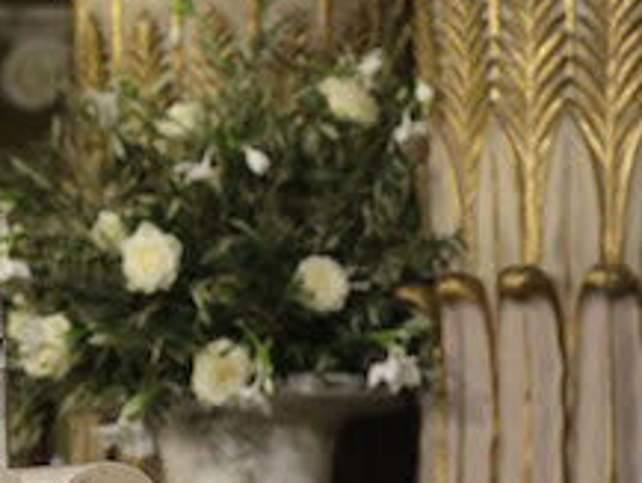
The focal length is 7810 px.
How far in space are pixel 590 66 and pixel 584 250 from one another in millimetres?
379

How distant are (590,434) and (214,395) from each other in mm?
807

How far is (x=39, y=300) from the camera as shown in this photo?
16.5 meters

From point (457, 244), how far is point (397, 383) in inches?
17.0

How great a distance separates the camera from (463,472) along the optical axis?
16126 mm

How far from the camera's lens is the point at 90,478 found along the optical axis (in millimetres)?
10940

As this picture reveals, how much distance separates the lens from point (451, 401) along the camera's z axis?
53.0ft

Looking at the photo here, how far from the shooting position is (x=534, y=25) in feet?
53.0

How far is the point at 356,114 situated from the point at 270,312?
0.50 metres

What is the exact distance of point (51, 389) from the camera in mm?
16499

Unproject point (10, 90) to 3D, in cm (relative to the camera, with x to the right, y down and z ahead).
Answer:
(-96, -47, 2422)

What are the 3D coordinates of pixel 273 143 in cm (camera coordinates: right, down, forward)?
(-10, -20, 1612)

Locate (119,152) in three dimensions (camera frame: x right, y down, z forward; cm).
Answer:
(-42, -19, 1645)

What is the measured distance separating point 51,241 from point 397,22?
124 centimetres

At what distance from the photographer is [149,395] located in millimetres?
15917

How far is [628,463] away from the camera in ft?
52.1

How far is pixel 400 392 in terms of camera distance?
1637cm

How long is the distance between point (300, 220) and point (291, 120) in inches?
8.4
